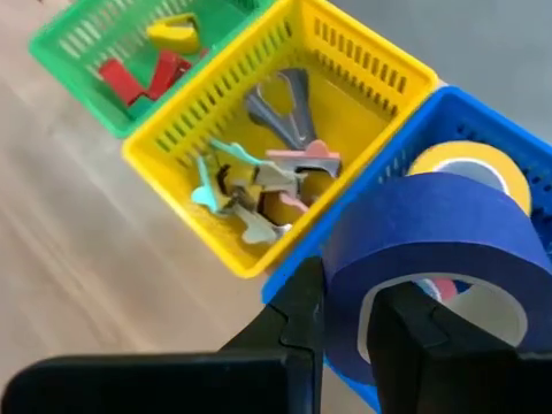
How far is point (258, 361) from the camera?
35 mm

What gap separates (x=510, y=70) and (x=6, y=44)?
3.054 feet

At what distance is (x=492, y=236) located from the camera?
0.067m

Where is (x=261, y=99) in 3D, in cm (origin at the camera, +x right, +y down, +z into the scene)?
(-0.9, -7.2, 25.2)

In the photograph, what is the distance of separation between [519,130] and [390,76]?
0.080 m

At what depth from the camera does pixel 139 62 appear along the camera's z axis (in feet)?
1.008

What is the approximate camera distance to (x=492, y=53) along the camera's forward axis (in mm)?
837

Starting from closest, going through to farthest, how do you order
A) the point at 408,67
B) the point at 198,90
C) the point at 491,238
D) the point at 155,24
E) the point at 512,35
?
1. the point at 491,238
2. the point at 408,67
3. the point at 198,90
4. the point at 155,24
5. the point at 512,35

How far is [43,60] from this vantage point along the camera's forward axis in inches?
10.17

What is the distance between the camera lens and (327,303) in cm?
8.0

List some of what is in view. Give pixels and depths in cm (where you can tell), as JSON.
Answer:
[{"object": "yellow basket", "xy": [223, 138]}, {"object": "dark blue tape roll", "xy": [442, 247], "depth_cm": 6.6}]

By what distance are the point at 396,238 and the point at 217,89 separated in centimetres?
19.8

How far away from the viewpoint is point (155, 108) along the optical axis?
0.224 metres

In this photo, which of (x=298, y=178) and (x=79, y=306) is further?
(x=79, y=306)

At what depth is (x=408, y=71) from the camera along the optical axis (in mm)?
205

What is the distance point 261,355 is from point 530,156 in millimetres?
195

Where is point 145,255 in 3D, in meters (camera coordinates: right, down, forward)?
(-0.088, 0.033, 0.262)

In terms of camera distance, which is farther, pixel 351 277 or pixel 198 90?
pixel 198 90
